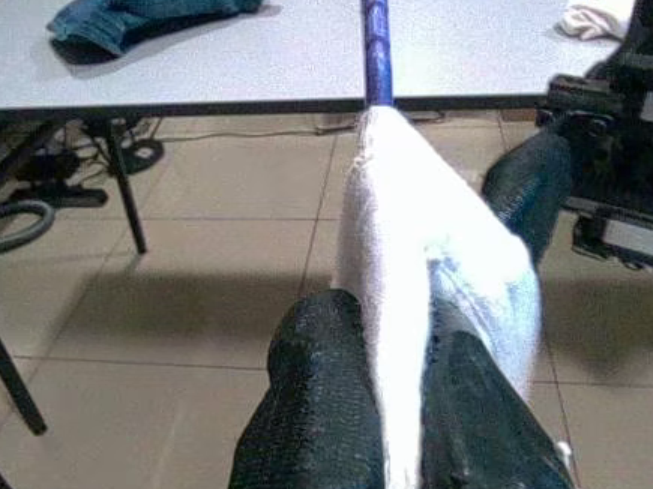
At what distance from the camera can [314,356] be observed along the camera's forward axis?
0.235ft

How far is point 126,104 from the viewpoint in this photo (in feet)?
2.240

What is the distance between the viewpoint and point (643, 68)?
5.68 inches

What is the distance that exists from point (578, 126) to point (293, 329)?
113 mm

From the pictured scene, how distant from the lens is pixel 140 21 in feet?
2.640

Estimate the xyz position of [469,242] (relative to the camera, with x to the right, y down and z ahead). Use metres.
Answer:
(0.021, 0.000, 0.088)

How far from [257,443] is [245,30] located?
83.6cm

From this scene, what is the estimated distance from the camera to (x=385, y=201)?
7.7cm

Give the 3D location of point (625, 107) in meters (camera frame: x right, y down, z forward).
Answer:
(0.073, -0.033, 0.150)

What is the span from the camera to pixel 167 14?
2.719ft

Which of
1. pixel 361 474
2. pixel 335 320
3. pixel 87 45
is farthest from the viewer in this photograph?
pixel 87 45

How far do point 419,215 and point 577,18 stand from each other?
0.783m

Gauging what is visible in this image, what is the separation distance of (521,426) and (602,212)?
0.116 meters

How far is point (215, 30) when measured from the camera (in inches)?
33.19

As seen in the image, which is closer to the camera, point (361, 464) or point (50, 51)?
point (361, 464)

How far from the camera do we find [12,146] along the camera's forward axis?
107.1 centimetres

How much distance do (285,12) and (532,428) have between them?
0.884m

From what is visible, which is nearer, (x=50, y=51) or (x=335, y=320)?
(x=335, y=320)

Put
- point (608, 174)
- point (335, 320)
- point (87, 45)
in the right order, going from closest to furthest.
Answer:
point (335, 320)
point (608, 174)
point (87, 45)

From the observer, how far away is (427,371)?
2.73 inches

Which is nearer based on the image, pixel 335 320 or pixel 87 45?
pixel 335 320

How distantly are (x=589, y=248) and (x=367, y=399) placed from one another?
12.6 centimetres

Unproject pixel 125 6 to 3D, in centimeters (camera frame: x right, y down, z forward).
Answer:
(-25.8, -30.4, 78.7)
